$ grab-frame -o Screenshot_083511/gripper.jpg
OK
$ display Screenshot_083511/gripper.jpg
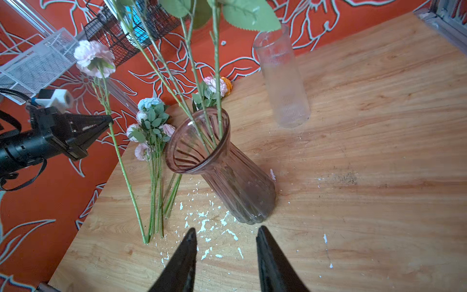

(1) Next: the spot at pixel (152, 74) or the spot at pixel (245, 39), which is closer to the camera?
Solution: The spot at pixel (245, 39)
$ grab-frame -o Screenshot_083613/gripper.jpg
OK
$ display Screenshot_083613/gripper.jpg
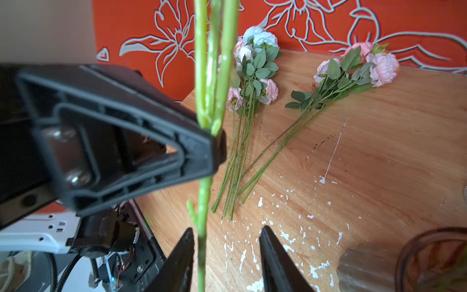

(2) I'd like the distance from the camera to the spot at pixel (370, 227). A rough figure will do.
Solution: About 288 mm
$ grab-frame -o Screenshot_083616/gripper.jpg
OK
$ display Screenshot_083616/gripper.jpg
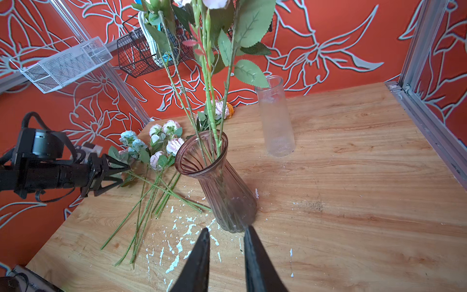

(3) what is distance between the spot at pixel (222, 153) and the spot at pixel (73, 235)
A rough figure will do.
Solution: About 655 mm
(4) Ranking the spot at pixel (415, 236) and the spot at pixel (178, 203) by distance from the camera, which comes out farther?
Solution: The spot at pixel (178, 203)
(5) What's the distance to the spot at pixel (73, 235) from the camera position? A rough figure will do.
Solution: About 550 mm
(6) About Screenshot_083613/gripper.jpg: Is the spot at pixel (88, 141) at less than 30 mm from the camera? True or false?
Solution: False
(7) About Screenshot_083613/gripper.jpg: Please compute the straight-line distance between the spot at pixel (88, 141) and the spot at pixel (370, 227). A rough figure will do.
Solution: About 406 mm
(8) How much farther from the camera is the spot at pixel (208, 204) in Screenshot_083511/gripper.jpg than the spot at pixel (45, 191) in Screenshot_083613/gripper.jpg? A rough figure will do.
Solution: 318 mm
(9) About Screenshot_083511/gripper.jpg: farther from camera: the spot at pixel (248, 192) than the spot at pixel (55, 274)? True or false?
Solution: False
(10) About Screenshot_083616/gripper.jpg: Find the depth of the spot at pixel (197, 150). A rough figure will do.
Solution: About 312 mm
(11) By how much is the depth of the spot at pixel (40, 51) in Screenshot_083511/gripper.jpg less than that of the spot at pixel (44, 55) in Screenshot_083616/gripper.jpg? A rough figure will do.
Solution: 106 mm
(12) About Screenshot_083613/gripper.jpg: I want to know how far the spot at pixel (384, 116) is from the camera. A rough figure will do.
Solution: About 373 mm
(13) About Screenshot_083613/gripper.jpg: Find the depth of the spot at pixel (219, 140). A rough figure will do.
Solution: About 66 mm
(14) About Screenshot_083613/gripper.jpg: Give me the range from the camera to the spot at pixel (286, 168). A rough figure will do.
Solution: About 390 mm
